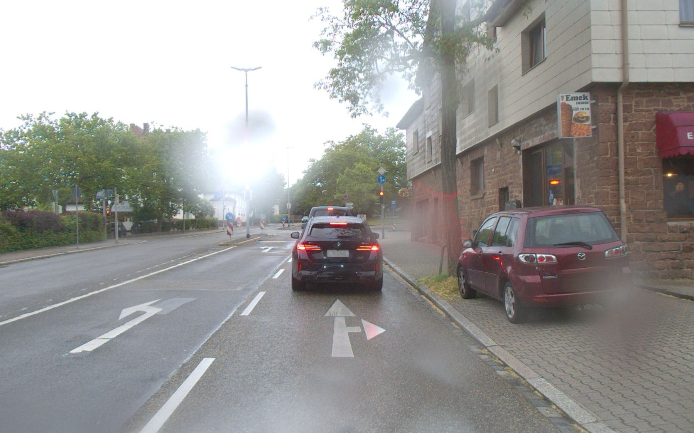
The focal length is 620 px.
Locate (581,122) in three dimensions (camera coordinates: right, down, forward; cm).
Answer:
(477, -183, 1267)

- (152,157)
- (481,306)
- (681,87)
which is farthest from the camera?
(152,157)

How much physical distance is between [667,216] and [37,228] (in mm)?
29077

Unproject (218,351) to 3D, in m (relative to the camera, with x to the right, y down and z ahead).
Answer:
(-1.46, 1.46, 7.07)

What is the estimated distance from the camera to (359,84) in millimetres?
15823

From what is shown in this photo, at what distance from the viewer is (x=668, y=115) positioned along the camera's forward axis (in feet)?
40.5

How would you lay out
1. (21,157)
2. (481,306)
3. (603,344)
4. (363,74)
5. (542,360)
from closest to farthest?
(542,360), (603,344), (481,306), (363,74), (21,157)

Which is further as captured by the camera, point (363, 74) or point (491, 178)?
point (491, 178)

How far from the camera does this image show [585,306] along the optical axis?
807 centimetres

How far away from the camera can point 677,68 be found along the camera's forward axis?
12.5 metres

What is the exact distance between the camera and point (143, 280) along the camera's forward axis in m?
14.3

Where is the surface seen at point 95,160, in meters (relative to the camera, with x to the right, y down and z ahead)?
(-24.16, -5.12, 59.66)

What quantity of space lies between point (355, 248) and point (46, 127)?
57.2 m

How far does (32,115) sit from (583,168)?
58.8 m

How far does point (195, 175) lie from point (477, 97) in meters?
47.6

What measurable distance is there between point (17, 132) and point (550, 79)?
5872 centimetres

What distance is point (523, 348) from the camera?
787cm

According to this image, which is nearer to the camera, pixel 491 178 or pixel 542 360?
pixel 542 360

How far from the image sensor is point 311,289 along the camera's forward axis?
12.3m

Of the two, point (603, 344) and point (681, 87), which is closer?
point (603, 344)

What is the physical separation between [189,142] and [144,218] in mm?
10480

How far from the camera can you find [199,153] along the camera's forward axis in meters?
65.6

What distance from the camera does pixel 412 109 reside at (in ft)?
99.2
